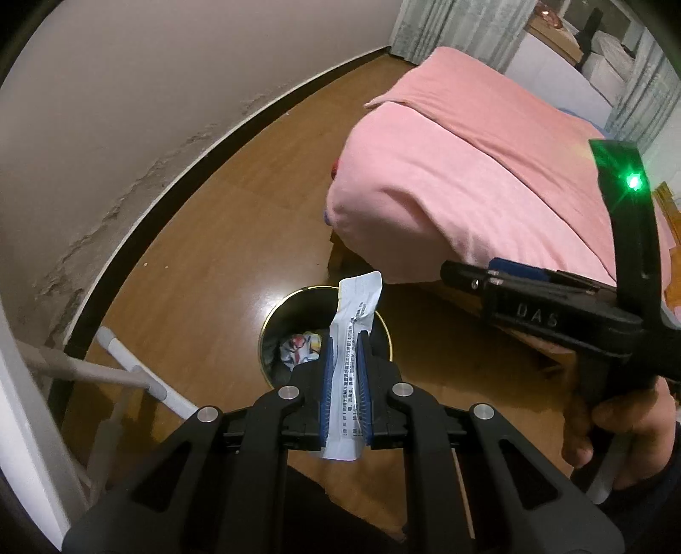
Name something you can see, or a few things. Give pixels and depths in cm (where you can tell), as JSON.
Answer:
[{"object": "pink blanket", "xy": [468, 179], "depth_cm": 43.8}, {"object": "long white printed wrapper", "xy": [352, 336]}]

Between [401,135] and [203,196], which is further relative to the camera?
[203,196]

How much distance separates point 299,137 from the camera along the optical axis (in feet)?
3.337

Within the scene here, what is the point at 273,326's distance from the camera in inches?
19.11

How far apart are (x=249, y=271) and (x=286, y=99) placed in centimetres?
88.3

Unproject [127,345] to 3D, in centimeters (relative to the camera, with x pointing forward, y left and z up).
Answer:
(54.9, 61.6, -19.8)

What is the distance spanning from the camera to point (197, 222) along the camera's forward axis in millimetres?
753

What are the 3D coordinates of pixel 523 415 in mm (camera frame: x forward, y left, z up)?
(681, -667, -504)

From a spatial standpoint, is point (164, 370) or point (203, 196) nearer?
point (164, 370)

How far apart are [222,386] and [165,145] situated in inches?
27.43

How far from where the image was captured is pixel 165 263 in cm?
67.7

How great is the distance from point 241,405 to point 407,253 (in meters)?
0.533

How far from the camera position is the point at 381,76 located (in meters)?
1.547

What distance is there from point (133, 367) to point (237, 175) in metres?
0.739

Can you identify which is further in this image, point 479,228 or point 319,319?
point 319,319

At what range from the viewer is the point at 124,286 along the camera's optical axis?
61.3 centimetres

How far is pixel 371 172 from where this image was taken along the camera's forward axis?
36.2 centimetres

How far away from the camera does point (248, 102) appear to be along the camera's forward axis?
2.632 ft
